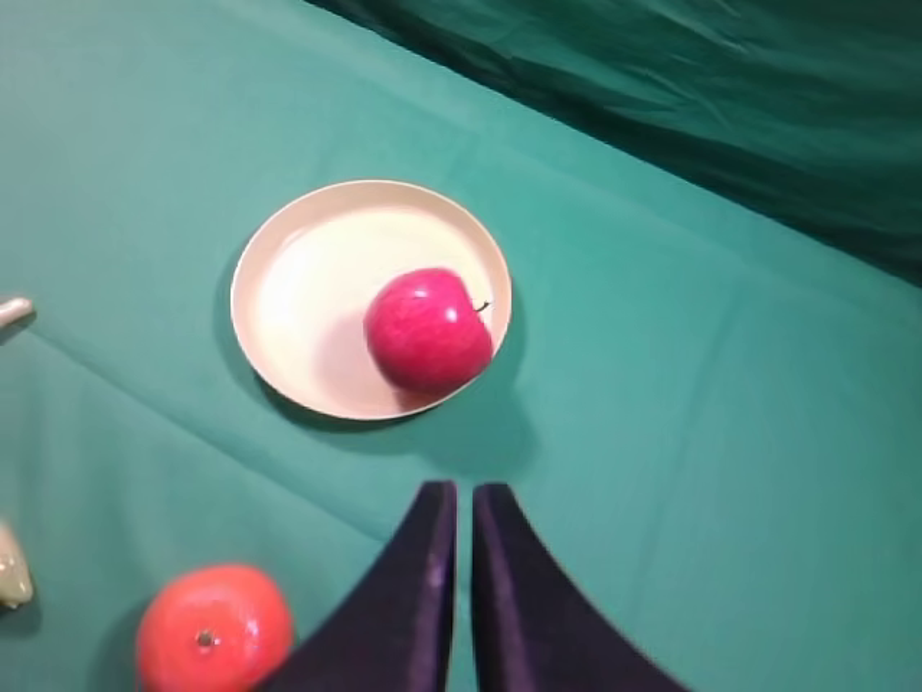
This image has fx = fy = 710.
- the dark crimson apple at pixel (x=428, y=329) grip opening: 6.8cm
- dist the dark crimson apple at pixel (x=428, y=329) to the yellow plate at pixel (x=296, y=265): 14.1cm
